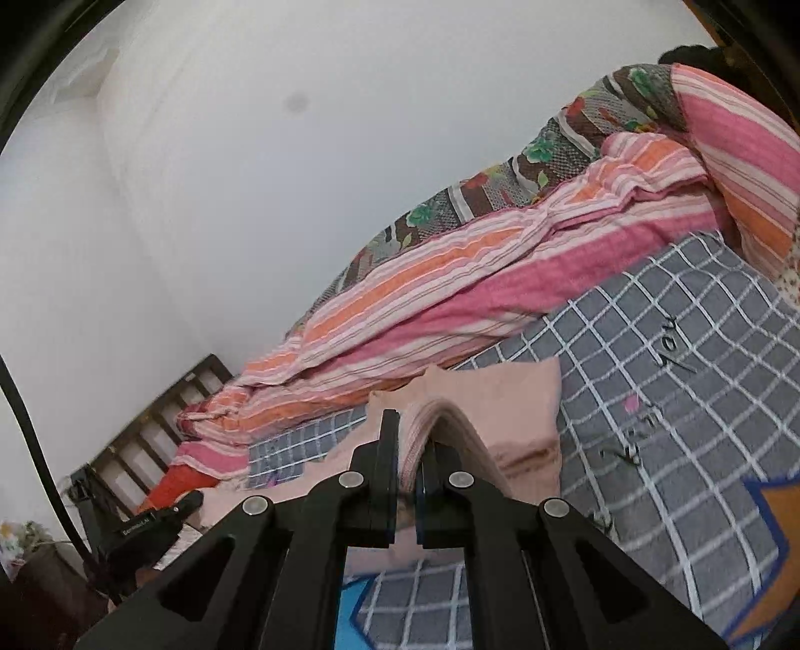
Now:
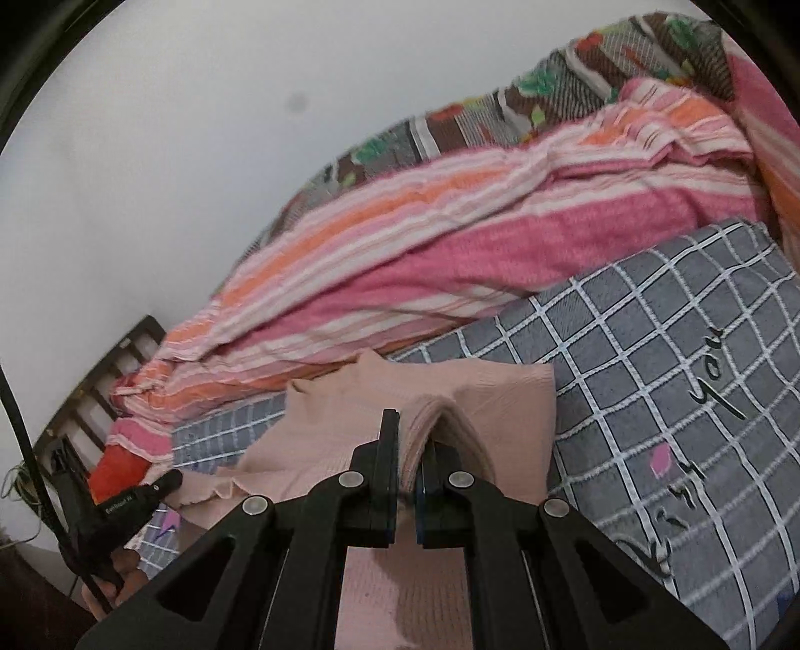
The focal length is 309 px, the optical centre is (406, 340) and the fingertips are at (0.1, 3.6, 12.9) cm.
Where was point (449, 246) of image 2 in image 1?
[485, 286]
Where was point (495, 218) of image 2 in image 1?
[515, 264]
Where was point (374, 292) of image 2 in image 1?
[436, 322]
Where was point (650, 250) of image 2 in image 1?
[622, 272]
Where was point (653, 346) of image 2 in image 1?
[626, 337]
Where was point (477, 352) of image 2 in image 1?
[509, 357]
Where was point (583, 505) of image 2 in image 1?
[580, 435]
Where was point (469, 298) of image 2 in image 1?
[502, 322]
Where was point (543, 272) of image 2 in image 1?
[550, 298]
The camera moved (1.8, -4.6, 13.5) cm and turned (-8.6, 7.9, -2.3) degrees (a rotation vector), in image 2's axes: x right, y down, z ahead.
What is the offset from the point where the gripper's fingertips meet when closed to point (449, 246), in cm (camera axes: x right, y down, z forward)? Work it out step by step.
Match in image 1: (485, 286)
Lens distortion: small
Corrected for the turn = (485, 286) rotated by (8.6, -7.9, 2.3) degrees = (446, 241)
Shift in y = 241 − 246 = -5 px, too small to triangulate
Estimated depth ≈ 29.4 cm
Right of the camera ≈ 4.3 cm
Down from the camera ≈ -9.4 cm
Offset = (right, down, depth) − fingertips = (4.3, -9.4, 29.4) − (0.1, 3.6, 12.9) = (4.2, -13.0, 16.5) cm
Between the fingers? no
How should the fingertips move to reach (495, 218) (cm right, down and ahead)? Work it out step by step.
Match in image 1: (515, 264)
Lens distortion: too large to triangulate
Estimated depth ≈ 27.6 cm
Right of the camera ≈ 8.7 cm
Down from the camera ≈ -12.0 cm
Offset = (right, down, depth) − fingertips = (8.7, -12.0, 27.6) − (0.1, 3.6, 12.9) = (8.6, -15.6, 14.7) cm
Between the fingers? no
